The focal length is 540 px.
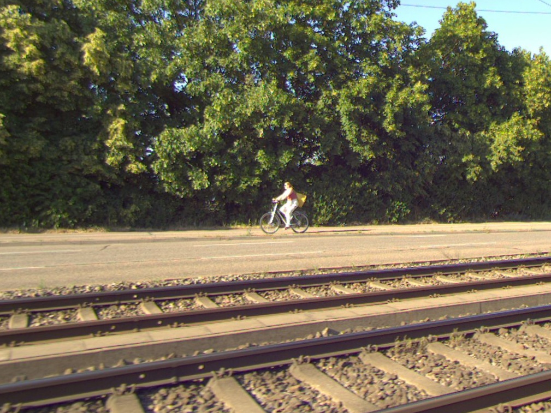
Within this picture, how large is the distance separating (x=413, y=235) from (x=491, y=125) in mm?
10585

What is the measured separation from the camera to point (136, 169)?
66.1ft

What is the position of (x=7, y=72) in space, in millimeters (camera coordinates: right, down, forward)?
(-8877, -4364, 19179)

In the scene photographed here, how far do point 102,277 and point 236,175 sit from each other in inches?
473

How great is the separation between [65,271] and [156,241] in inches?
268

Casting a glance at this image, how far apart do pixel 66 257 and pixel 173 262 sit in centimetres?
288

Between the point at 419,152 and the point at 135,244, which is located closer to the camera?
the point at 135,244

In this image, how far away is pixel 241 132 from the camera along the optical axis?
20941 millimetres

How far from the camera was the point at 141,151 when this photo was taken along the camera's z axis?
20.5 meters

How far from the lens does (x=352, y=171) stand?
75.4 feet

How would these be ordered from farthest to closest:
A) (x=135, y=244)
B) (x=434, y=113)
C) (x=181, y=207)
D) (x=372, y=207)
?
1. (x=434, y=113)
2. (x=181, y=207)
3. (x=372, y=207)
4. (x=135, y=244)

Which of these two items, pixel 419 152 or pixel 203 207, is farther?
pixel 419 152

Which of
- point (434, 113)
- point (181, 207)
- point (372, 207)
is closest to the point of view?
point (372, 207)

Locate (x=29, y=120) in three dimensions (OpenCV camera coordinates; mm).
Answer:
(-8411, -2890, 19756)

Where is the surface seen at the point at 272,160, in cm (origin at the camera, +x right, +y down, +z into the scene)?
(-6, -172, 2114)

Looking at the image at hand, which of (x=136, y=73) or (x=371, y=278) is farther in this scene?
(x=136, y=73)

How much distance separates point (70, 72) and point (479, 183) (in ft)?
60.7

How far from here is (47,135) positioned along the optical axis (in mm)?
20315

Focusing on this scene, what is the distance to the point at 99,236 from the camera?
17387 millimetres

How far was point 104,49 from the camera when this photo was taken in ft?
66.8

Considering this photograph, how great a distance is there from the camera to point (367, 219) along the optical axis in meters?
23.3

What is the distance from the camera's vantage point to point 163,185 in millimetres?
20213

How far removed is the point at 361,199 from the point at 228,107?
680 cm
